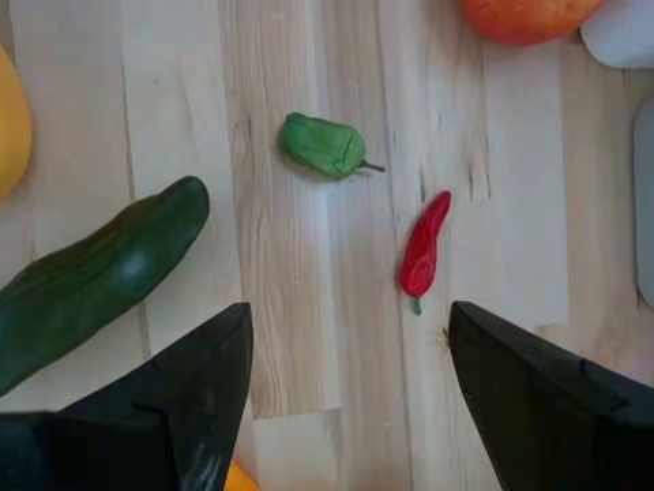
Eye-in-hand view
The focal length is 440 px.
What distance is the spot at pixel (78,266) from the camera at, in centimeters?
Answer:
Maybe 16.8 centimeters.
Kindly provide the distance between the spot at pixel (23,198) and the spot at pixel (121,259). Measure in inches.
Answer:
Close to 2.4 inches.
